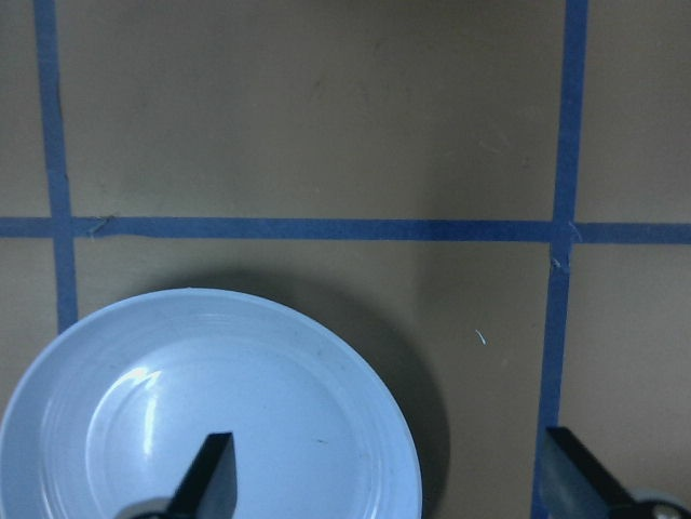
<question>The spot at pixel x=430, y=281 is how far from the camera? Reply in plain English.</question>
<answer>Roughly 241 millimetres from the viewpoint.</answer>
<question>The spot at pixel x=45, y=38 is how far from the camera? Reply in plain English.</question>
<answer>Roughly 229 millimetres from the viewpoint.</answer>
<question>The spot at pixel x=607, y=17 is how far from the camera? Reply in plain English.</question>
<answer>Roughly 221 millimetres from the viewpoint.</answer>
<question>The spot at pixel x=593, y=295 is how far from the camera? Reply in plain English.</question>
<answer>Roughly 239 millimetres from the viewpoint.</answer>
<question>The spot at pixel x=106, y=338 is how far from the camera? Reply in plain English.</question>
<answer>Roughly 238 millimetres from the viewpoint.</answer>
